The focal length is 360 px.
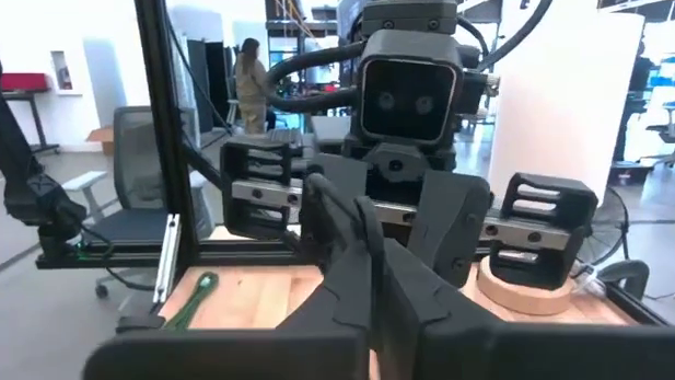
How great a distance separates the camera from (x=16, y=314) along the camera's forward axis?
5.823 feet

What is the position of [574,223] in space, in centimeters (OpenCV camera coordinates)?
(11.2, 1.6, 16.7)

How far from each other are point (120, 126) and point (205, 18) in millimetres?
3420

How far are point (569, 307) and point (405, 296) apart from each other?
623 mm

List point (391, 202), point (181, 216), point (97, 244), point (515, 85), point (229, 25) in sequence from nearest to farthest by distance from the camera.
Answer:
point (391, 202) → point (515, 85) → point (181, 216) → point (97, 244) → point (229, 25)

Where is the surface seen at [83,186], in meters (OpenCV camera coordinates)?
(-1.296, -0.016, 1.801)

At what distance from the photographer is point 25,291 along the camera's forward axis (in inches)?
77.56

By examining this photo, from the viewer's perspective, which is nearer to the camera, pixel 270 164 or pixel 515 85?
pixel 270 164

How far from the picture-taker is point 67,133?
510.1 cm

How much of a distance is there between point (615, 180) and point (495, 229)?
4.974 meters

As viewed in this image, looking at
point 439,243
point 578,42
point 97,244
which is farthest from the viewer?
point 97,244

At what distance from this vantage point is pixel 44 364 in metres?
1.472

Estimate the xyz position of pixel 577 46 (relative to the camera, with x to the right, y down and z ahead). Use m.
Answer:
(0.294, -0.176, 0.434)

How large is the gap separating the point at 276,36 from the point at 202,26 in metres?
0.994

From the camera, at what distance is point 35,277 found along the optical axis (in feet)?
6.902

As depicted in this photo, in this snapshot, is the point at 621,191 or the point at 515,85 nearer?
the point at 515,85

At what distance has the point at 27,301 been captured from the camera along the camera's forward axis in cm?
188.3

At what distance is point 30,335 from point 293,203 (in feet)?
6.982

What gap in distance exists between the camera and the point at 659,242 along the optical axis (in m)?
2.679

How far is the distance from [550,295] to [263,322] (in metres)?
0.440

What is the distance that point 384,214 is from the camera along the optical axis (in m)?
0.178

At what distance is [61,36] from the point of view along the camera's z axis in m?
4.802

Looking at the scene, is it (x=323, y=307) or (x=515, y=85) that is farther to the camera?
(x=515, y=85)
